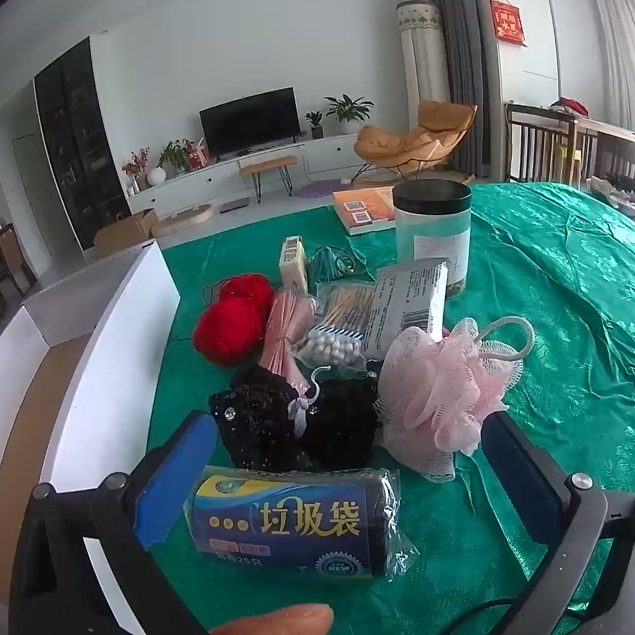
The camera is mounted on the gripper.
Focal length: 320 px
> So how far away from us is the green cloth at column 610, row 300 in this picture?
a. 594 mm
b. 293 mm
b
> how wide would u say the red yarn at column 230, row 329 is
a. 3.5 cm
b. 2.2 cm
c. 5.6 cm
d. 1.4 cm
c
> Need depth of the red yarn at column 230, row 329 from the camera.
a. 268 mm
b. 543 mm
a
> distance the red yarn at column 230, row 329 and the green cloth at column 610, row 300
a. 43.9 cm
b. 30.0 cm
a
